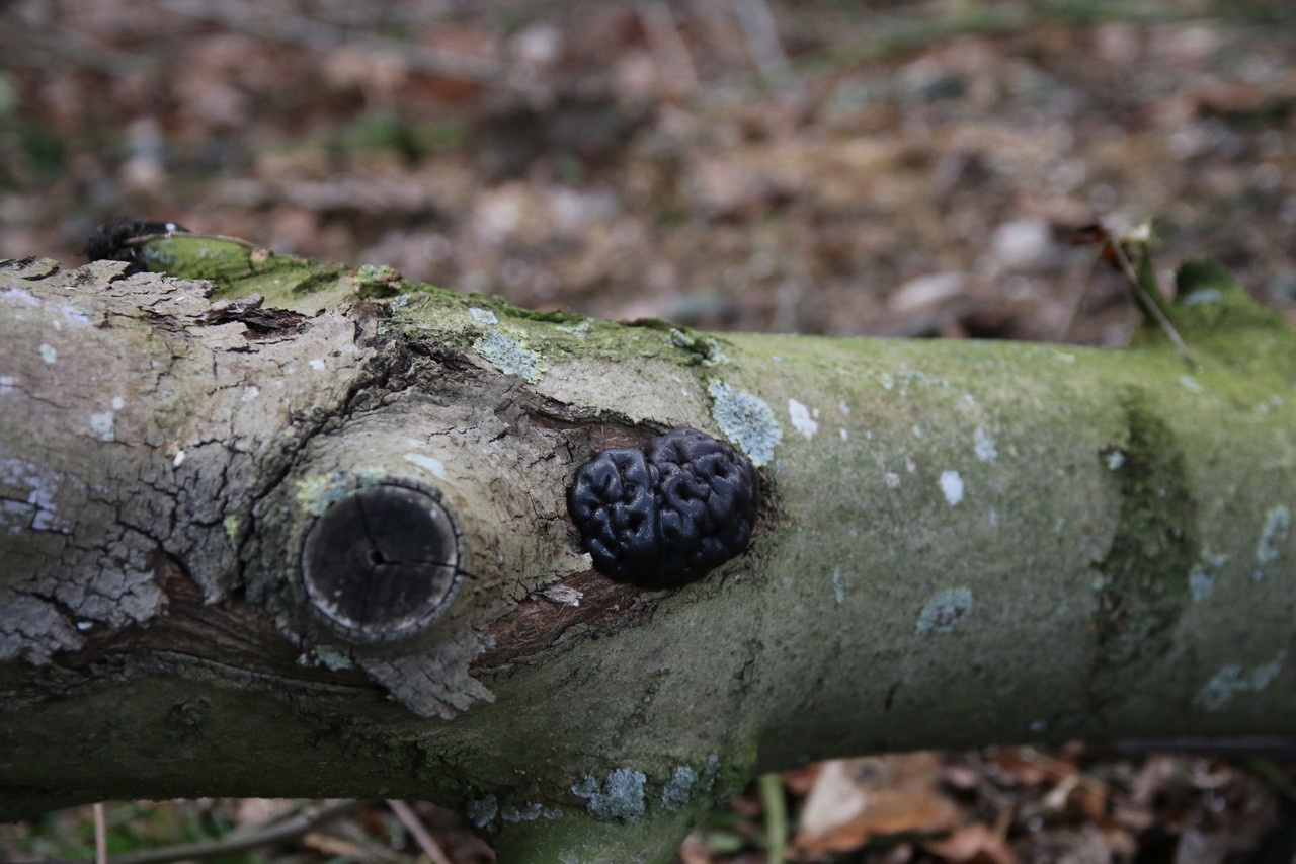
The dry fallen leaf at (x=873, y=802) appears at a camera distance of 15.4 in.
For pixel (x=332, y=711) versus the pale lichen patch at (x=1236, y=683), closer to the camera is pixel (x=332, y=711).
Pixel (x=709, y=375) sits 10.2 in from the camera.
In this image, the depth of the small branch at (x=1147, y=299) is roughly 13.1 in.
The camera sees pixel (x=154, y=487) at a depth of 8.6 in.
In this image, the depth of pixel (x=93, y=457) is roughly 8.4 in.
